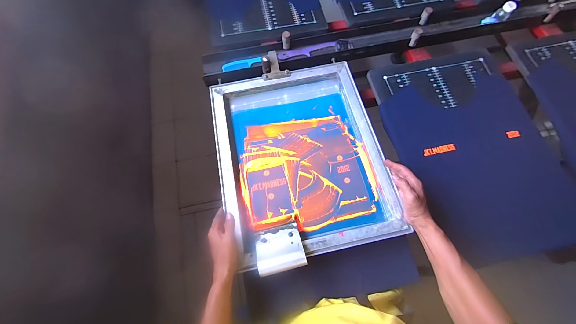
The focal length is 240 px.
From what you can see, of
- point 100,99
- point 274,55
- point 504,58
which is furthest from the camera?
point 100,99

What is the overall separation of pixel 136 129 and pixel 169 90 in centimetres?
53.0

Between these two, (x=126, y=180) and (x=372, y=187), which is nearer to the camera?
(x=372, y=187)

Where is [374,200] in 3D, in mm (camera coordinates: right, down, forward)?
(212, 94, 603)

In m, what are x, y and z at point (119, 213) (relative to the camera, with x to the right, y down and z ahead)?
(-0.883, 0.270, 1.287)

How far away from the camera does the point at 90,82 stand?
1173 millimetres

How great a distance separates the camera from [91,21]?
1.174 meters

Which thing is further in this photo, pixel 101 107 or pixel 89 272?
pixel 101 107

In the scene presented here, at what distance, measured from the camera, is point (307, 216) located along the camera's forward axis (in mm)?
593

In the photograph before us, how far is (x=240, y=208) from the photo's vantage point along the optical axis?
0.603 metres

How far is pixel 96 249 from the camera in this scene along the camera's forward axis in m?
1.125

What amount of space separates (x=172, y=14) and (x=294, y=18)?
1.376 m

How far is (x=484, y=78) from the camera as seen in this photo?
741 millimetres

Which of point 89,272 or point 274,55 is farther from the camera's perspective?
point 89,272

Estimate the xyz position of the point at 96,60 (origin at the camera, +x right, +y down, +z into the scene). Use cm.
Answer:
(-94.3, -50.1, 120.4)

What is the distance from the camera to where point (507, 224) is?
4.118 ft

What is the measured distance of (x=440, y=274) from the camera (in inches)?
18.34

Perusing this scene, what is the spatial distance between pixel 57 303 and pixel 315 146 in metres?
1.160

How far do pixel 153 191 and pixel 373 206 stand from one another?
134.6 centimetres

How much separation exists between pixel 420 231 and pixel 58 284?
1.307 meters

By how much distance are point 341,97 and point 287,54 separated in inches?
8.98

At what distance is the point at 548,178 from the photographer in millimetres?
932

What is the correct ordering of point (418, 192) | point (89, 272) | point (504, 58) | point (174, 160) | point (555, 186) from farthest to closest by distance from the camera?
1. point (174, 160)
2. point (89, 272)
3. point (555, 186)
4. point (504, 58)
5. point (418, 192)
